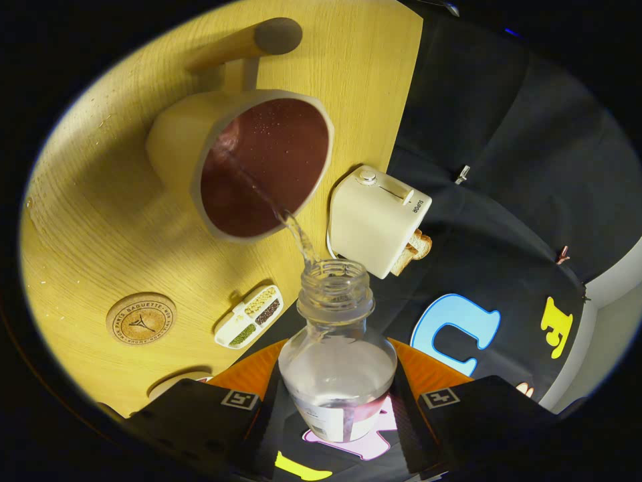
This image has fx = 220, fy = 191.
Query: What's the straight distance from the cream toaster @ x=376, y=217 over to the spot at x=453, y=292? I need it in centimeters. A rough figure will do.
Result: ~48 centimeters
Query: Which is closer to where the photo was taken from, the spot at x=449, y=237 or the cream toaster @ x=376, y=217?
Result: the cream toaster @ x=376, y=217
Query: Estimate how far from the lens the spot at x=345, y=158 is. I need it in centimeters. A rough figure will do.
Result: ~36 centimeters
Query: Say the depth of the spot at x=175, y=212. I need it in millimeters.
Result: ~155 millimeters
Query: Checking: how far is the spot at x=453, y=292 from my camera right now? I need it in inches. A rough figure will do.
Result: ~23 inches
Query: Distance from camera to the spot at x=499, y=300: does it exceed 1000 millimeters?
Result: no
